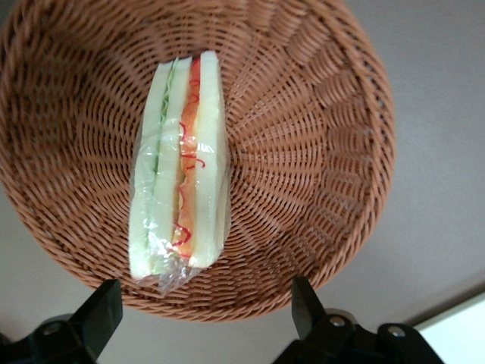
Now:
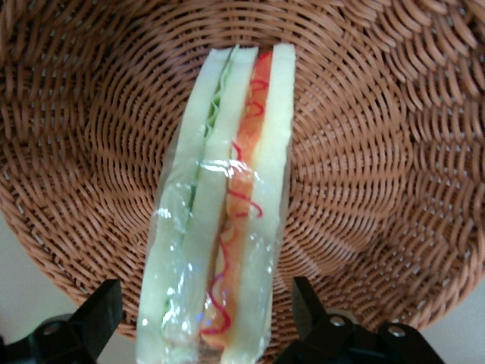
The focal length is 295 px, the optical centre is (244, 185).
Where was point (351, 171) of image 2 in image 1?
[281, 138]
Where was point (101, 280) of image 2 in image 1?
[104, 263]
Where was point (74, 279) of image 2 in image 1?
[82, 264]
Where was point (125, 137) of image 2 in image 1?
[106, 143]
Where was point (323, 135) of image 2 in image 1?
[254, 113]
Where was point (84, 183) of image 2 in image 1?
[79, 186]
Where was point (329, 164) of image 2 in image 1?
[263, 135]
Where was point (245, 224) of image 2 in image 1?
[194, 172]
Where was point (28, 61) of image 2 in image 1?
[26, 93]
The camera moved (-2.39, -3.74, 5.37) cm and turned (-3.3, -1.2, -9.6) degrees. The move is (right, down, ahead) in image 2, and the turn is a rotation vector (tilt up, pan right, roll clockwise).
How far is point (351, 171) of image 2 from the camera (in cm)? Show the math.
Match in image 1: (281, 138)
Lens distortion: small
Corrected for the turn = (281, 138) rotated by (3.3, 1.2, 9.6) degrees = (297, 128)
Parallax in x = 297 - 351 = -54 px
Pixels from centre = 297 - 244 = 53 px
Depth = (focal length × move right - pixels from centre × move ahead) / parallax = (295 × (-2.39) - 53 × 5.37) / (-54) = (-705.05 - 284.61) / (-54) = -989.66 / (-54) = 18.3 cm
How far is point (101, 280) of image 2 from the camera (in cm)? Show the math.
Match in image 1: (104, 263)
Lens distortion: small
Corrected for the turn = (104, 263) rotated by (3.3, 1.2, 9.6) degrees = (104, 221)
Parallax in y = 221 - 280 = -59 px
Pixels from centre = 221 - 185 = 36 px
Depth = (focal length × move down - pixels from centre × move ahead) / parallax = (295 × (-3.74) - 36 × 5.37) / (-59) = (-1103.3 - 193.32) / (-59) = -1296.62 / (-59) = 22.0 cm
